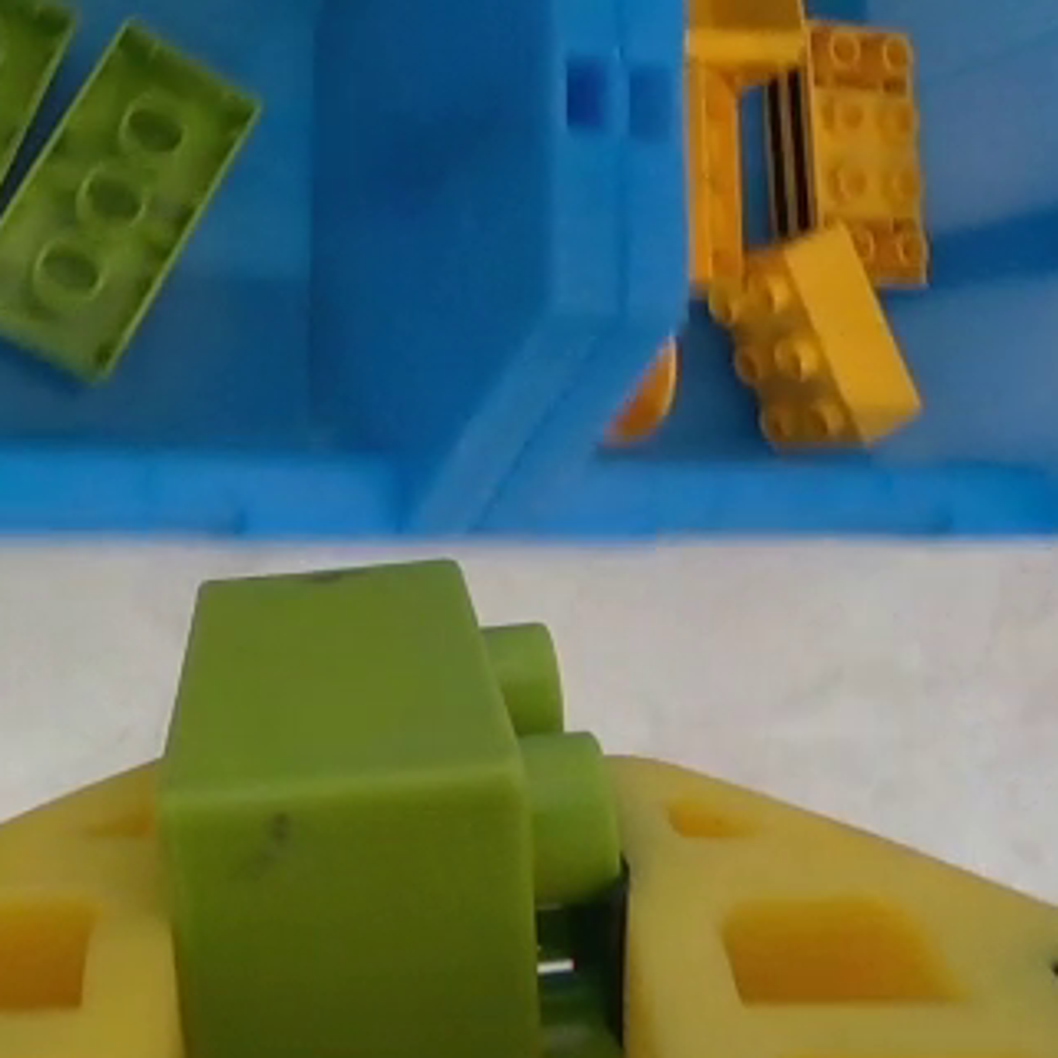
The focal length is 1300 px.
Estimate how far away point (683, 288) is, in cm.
18.6
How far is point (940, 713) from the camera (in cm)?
33.5
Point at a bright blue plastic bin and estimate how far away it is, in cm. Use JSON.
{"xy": [28, 492], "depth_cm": 20.6}
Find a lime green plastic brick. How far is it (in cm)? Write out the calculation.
Position in the image: (337, 812)
Endpoints: (163, 843), (532, 843)
Span in pixels = 532 - 163 = 369 px
Actual span: about 1.9 cm
Depth = focal length * actual span / span in pixels = 1300 * 1.9 / 369 = 6.7 cm
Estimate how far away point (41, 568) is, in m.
0.259
